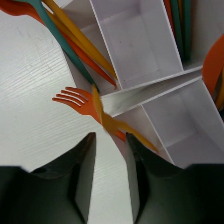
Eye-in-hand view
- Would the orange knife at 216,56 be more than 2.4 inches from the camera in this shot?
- yep
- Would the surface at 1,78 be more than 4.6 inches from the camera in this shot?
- yep
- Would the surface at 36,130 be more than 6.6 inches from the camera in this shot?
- yep
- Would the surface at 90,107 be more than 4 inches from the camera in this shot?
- yep
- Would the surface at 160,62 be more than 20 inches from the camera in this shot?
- nope
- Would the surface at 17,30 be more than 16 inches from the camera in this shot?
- nope
